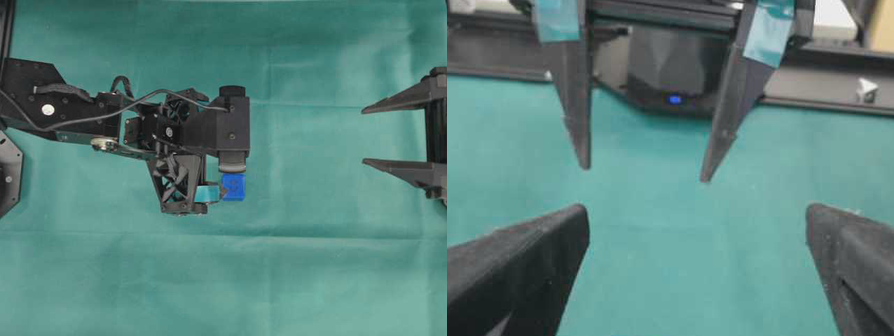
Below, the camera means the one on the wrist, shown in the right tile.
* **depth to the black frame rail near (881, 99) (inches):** 31.9
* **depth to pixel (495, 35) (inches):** 33.7
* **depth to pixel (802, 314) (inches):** 20.7
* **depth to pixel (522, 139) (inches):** 26.6
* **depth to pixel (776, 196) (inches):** 25.4
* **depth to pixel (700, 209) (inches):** 24.3
